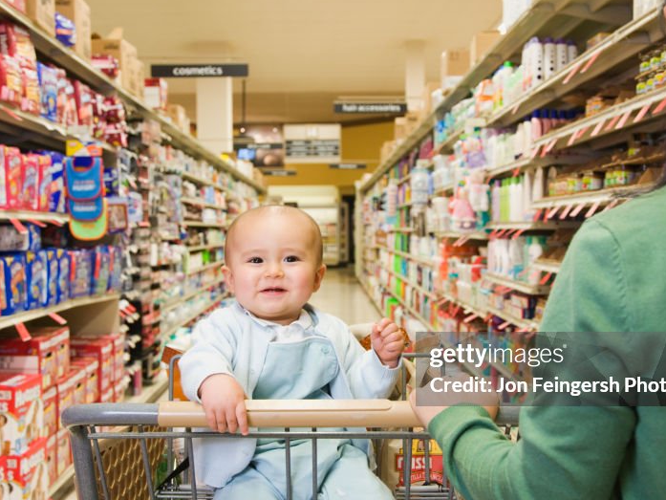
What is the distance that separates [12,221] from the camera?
112 inches

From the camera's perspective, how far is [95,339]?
4.01 m

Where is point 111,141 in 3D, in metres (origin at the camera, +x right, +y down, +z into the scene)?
(-1.55, -0.75, 4.24)

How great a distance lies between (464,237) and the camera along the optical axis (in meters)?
4.41

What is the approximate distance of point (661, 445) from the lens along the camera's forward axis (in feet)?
2.11

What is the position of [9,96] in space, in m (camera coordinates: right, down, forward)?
(-1.45, -0.69, 2.72)

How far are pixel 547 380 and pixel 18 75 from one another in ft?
9.46

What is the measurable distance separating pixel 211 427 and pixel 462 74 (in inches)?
191

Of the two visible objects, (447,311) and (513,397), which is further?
(447,311)

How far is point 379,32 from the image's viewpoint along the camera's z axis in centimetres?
957

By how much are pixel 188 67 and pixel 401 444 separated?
8076 mm

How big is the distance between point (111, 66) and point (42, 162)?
1381 mm

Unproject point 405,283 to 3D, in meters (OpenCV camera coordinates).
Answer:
(0.92, 0.43, 7.79)

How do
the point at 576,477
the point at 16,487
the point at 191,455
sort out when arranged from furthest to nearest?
the point at 16,487 > the point at 191,455 > the point at 576,477

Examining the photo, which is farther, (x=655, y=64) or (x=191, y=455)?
(x=655, y=64)

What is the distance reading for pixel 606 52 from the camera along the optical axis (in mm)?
2336

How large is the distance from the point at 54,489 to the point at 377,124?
17.4m

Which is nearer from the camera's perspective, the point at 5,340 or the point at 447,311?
the point at 5,340

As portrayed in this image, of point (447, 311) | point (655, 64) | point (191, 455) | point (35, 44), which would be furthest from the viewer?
point (447, 311)

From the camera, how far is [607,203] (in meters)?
2.33

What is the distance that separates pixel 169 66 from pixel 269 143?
608 cm

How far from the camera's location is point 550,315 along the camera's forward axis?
2.30 feet

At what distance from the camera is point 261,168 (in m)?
16.6
